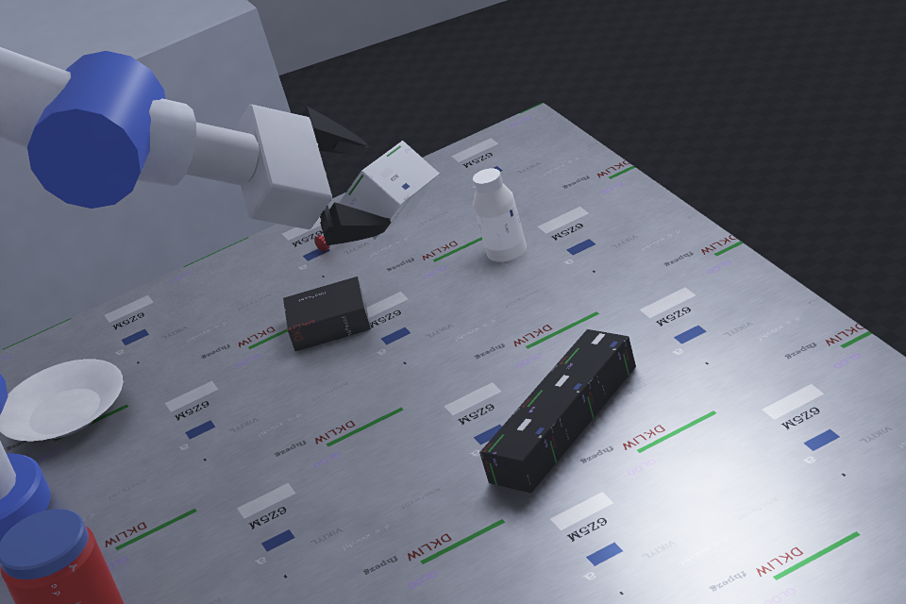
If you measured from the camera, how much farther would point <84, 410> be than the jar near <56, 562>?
Approximately 0.42 meters.

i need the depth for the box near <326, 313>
Approximately 2.12 meters.

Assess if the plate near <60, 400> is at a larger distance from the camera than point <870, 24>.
No.

